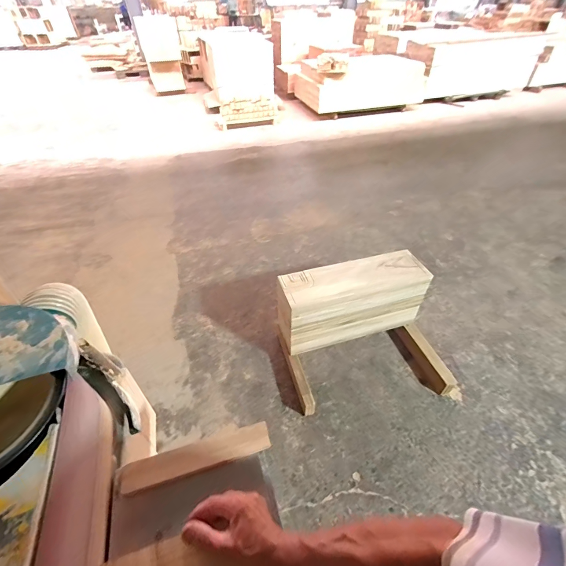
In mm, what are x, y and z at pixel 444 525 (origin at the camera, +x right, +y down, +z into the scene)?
(176, 265, 332)

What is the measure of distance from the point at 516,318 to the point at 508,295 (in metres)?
0.175

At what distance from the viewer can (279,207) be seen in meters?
2.491

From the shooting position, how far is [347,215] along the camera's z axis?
7.716 feet

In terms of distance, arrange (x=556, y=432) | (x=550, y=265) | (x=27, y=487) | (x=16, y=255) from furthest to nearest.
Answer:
(x=16, y=255) > (x=550, y=265) > (x=556, y=432) > (x=27, y=487)

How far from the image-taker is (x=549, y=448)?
4.032 ft

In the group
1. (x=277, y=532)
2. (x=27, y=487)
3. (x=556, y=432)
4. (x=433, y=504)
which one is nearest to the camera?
(x=27, y=487)

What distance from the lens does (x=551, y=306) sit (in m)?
1.680

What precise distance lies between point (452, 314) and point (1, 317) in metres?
1.864

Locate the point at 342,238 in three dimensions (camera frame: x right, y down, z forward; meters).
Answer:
(0.464, -0.344, 2.365)

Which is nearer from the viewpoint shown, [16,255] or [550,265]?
[550,265]

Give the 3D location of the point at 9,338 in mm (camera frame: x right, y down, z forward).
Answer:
(-399, 81, 443)

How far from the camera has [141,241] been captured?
92.58 inches

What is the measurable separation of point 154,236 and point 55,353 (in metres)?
2.113

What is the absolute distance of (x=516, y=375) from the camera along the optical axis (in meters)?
1.453

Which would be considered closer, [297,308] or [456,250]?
[297,308]

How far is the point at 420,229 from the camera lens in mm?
2154

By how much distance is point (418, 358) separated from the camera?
1501 millimetres

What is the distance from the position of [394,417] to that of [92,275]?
220.5 cm

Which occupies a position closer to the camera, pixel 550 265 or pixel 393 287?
pixel 393 287

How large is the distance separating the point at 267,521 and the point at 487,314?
1733mm

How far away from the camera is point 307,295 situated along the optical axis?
1.343 m

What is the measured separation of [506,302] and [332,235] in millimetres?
1223
